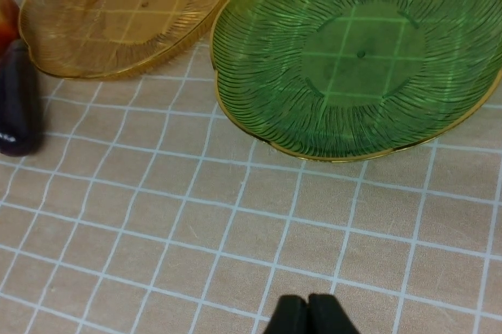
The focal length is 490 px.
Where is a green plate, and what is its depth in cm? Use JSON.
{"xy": [353, 76], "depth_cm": 41.8}
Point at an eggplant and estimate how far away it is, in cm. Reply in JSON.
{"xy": [13, 106], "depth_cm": 47.0}
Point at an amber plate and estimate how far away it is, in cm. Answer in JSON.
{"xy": [100, 39], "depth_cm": 52.6}
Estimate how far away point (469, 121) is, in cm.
37.1
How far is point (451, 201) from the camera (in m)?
0.349
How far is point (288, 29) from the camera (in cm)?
45.8
